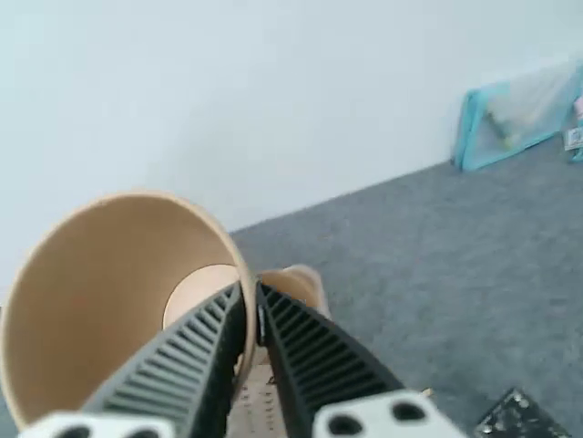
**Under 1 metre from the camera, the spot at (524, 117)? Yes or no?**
yes

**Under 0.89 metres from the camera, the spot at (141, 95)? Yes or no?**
yes

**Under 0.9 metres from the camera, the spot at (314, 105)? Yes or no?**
yes

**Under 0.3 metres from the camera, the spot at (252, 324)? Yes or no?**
yes

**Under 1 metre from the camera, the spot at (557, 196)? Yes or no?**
yes

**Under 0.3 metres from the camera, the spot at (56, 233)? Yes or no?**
yes

